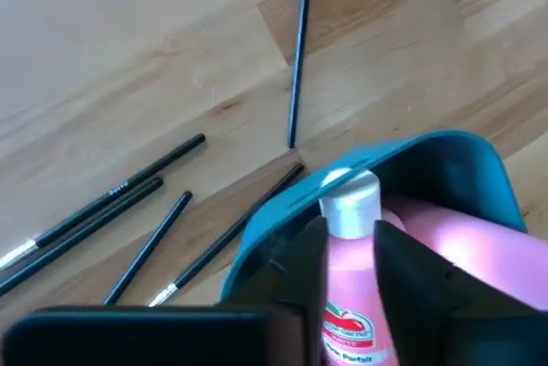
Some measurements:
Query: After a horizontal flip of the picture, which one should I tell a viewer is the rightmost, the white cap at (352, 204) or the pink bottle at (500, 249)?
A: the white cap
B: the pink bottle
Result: A: the white cap
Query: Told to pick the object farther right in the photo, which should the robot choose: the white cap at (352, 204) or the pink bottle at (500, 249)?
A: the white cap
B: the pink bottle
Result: B: the pink bottle
